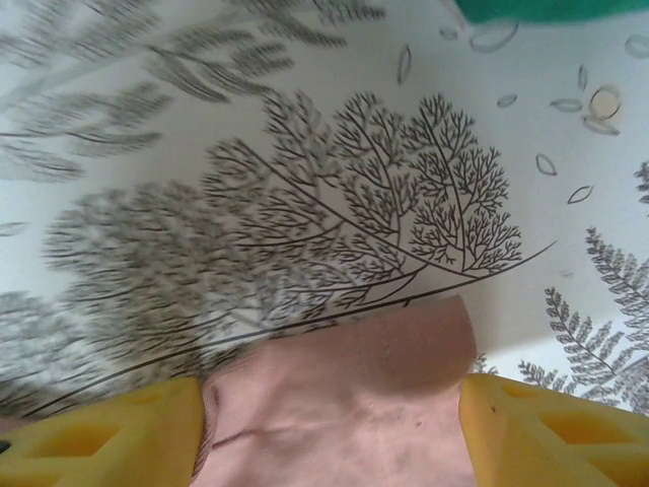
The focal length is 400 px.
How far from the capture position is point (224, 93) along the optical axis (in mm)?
83

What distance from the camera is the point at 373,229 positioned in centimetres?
9.3

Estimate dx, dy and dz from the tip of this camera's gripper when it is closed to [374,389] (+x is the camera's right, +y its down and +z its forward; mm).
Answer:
(11, 1, 5)

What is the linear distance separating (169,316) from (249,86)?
0.055 m

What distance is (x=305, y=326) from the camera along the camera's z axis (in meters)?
0.096

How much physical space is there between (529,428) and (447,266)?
4.1 centimetres

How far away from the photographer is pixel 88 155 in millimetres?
83

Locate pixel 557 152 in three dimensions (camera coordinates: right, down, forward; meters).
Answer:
(0.055, -0.022, 0.094)

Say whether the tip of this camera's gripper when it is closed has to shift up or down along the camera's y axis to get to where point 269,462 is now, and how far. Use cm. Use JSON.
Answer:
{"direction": "down", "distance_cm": 2.0}

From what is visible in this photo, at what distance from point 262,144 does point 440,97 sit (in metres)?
0.041

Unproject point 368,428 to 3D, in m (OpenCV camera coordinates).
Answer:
(0.011, 0.048, 0.101)

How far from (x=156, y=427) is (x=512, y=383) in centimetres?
7.1

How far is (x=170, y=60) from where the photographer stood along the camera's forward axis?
0.264ft

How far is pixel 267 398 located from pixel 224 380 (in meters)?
0.011

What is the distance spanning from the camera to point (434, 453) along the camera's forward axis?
0.105 meters

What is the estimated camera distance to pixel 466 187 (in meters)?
0.093

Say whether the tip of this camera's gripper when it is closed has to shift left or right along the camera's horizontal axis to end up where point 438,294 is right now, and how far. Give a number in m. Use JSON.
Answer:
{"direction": "right", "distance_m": 0.026}

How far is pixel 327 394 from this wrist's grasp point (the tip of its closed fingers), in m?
0.005

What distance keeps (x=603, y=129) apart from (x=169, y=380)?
0.120m

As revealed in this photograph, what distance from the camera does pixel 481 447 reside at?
8.3 cm

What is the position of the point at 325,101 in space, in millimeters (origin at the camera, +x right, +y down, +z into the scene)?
(-1, -31, 85)

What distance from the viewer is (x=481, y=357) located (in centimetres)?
10.3
